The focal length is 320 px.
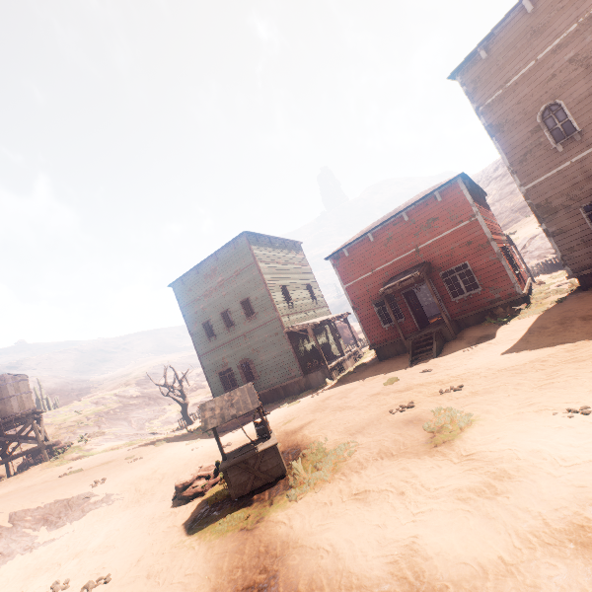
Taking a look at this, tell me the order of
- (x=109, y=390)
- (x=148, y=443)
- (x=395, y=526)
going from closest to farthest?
(x=395, y=526) < (x=148, y=443) < (x=109, y=390)

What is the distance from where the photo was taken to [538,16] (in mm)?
11889

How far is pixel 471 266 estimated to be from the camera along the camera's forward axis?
15.3m

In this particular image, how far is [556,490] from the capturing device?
12.1ft

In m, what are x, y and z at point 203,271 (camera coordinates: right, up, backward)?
(-6.80, 1.76, -23.11)

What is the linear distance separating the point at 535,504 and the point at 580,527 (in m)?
0.52

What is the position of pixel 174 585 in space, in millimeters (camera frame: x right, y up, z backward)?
(-1985, -4714, -5023)

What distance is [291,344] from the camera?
1998cm

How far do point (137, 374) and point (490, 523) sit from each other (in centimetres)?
7301

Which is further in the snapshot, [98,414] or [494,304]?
[98,414]

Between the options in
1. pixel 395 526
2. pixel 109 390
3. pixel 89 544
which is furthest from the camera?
pixel 109 390

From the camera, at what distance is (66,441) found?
2963 cm

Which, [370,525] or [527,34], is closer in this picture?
[370,525]

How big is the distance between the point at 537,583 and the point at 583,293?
13.2 m

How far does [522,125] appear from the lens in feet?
42.8

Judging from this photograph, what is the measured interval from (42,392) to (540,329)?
191ft

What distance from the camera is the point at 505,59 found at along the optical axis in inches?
510

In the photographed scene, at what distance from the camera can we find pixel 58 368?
78.2m

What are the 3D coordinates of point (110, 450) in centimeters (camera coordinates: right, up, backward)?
(-1328, -1102, -2208)

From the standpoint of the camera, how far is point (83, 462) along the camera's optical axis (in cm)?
1896

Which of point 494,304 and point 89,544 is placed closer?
point 89,544

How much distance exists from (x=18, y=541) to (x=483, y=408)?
14.3 meters

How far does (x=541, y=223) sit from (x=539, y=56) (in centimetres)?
616
